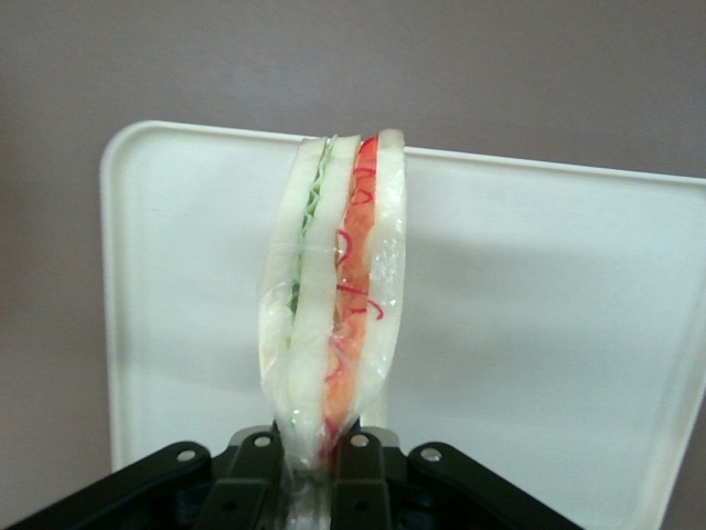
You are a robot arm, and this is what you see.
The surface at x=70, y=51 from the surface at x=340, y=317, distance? The distance is about 9.3 inches.
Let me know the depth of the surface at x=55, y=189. 10.3 inches from the camera.
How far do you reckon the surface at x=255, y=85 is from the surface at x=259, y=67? Around 0.4 inches, point to point.
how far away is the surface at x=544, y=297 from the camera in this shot About 10.5 inches.
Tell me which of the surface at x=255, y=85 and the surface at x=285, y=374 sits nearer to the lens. That would be the surface at x=285, y=374.
